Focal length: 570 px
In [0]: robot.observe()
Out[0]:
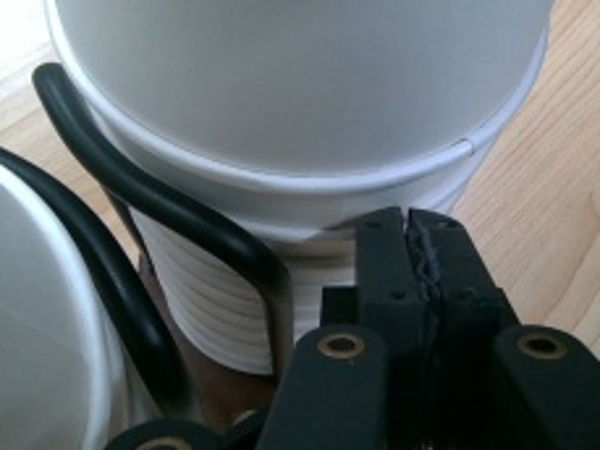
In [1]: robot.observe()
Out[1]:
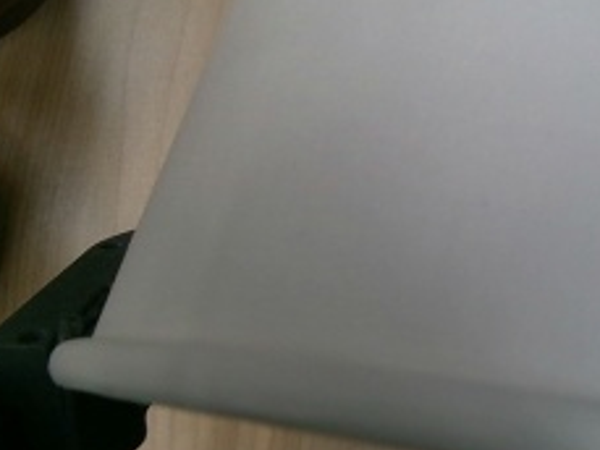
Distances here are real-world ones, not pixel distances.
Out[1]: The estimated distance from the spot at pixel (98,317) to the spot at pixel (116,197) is 0.120 m.
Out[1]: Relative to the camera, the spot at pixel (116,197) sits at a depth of 0.179 m.
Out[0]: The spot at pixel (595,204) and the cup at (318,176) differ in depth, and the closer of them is the cup at (318,176).
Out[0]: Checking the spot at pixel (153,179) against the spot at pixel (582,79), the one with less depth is the spot at pixel (153,179).
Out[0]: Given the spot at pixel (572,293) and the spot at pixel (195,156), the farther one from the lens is the spot at pixel (572,293).
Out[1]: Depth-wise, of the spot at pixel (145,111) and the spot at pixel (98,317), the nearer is the spot at pixel (98,317).
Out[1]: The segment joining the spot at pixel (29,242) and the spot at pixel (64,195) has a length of 0.017 m.
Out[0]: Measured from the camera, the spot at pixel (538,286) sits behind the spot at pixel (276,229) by 0.146 m.
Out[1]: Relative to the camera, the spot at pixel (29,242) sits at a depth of 0.173 m.
